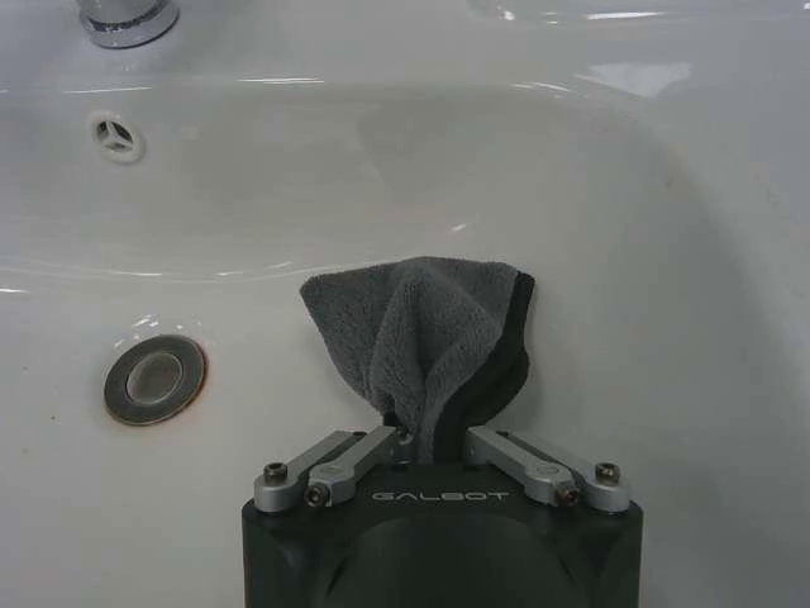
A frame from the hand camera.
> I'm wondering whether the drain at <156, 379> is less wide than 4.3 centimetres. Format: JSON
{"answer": false}
